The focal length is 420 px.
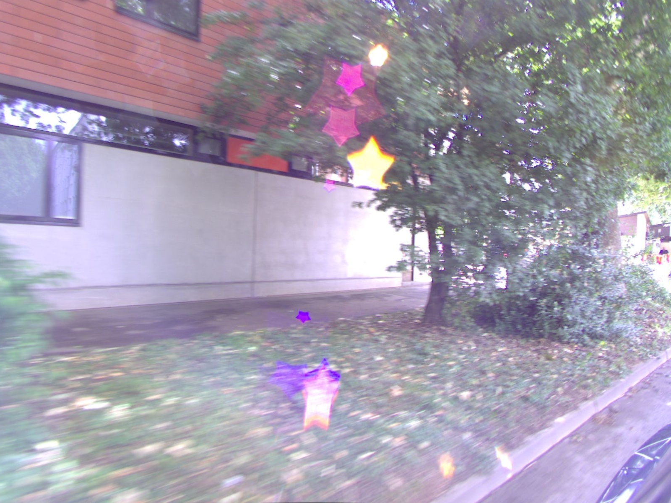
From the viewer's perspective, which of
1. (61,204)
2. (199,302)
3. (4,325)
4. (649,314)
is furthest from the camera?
(199,302)

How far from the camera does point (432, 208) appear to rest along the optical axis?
4.62 metres

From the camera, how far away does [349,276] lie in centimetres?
1244

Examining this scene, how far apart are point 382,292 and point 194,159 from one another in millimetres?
6238

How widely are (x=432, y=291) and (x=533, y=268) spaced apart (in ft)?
5.39

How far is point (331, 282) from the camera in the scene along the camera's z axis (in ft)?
39.1

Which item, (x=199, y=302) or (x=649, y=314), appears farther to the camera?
(x=199, y=302)

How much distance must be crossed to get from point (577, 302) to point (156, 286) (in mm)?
7635

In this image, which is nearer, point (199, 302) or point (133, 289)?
point (133, 289)

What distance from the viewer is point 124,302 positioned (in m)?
8.13

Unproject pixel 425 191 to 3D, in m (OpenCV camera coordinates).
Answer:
(1.05, -0.68, 4.94)

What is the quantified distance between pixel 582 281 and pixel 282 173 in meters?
6.99

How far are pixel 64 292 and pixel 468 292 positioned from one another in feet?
23.2

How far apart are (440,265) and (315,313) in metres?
3.55

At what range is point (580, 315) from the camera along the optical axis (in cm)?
595

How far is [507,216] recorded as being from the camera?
5.69m

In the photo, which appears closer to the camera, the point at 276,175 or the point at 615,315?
the point at 615,315

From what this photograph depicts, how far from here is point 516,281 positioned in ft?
21.2

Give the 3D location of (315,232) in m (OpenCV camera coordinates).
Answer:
(-0.54, -0.51, 11.46)

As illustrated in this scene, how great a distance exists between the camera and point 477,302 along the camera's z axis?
6.84 m

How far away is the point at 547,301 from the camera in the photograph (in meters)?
6.46

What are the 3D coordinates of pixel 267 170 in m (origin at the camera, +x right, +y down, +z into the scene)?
(-1.71, -1.97, 10.40)

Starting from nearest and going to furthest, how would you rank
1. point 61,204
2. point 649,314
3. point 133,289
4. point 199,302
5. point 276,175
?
point 649,314
point 61,204
point 133,289
point 199,302
point 276,175
